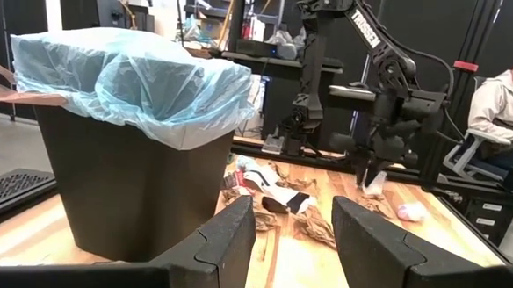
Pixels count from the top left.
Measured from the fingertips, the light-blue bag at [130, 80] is 194 mm away.
